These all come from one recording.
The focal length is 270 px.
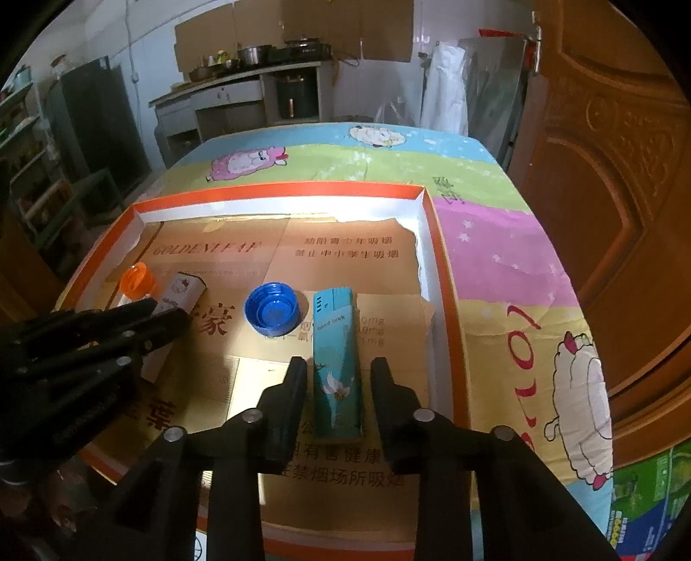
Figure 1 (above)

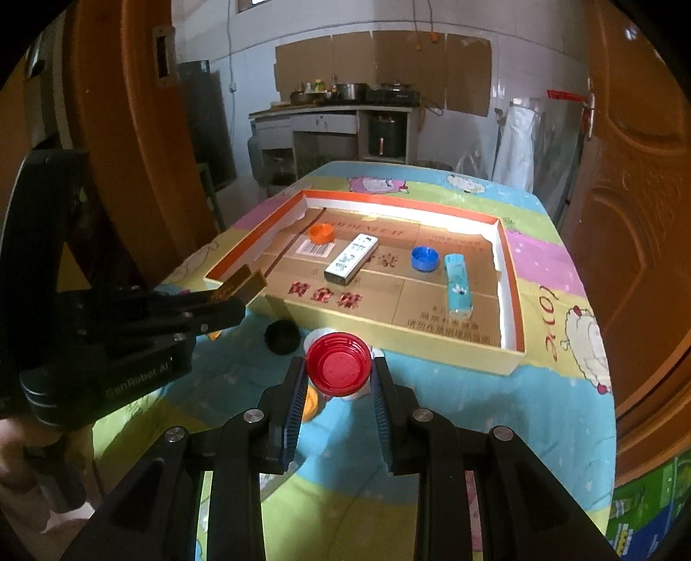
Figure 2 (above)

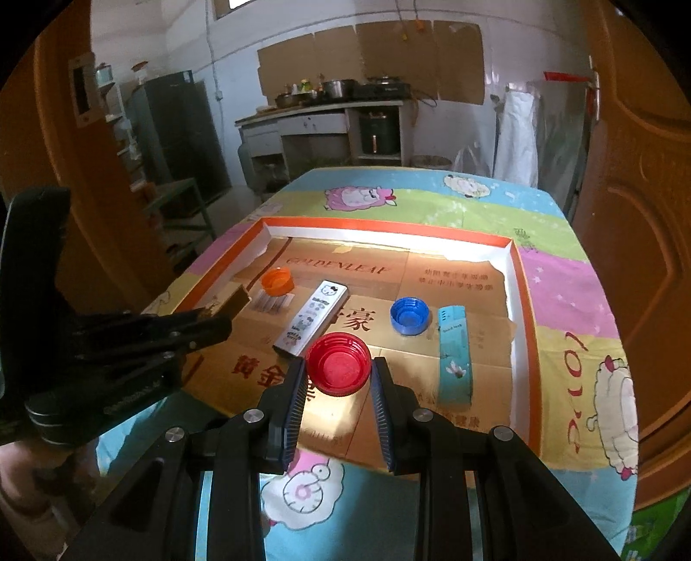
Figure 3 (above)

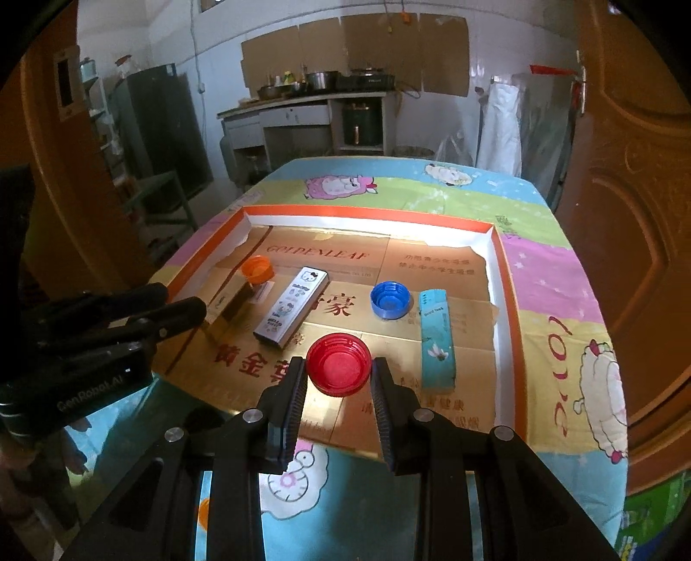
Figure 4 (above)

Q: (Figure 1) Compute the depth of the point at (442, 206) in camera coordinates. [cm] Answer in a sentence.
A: It's 23.2 cm away.
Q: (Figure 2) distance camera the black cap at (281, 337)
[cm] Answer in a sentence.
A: That's 21.9 cm.
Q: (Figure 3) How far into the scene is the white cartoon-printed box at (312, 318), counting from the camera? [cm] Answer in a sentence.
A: The white cartoon-printed box at (312, 318) sits about 21.1 cm away.
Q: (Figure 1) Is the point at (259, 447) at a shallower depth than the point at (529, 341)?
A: Yep.
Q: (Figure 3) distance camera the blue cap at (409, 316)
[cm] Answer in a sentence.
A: I'd say 20.7 cm.
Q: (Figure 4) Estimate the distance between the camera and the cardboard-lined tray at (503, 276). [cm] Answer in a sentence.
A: The camera is 19.5 cm from the cardboard-lined tray at (503, 276).
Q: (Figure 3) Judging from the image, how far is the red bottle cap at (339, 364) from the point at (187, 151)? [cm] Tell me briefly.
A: Looks like 282.1 cm.
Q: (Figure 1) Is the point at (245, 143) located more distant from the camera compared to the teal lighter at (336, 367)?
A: Yep.
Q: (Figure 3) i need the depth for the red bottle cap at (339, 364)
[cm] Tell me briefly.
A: Looks like 12.6 cm.
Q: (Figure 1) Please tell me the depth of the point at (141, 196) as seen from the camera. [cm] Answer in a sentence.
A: It's 29.9 cm away.
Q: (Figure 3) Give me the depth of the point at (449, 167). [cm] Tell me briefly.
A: Depth: 148.2 cm.
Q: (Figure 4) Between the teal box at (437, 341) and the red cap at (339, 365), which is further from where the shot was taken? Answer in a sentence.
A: That's the teal box.
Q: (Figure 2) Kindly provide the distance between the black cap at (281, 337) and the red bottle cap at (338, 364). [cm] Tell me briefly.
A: About 10.5 cm, straight-line.
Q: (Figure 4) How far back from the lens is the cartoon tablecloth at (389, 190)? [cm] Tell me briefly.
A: Roughly 37.4 cm from the viewpoint.
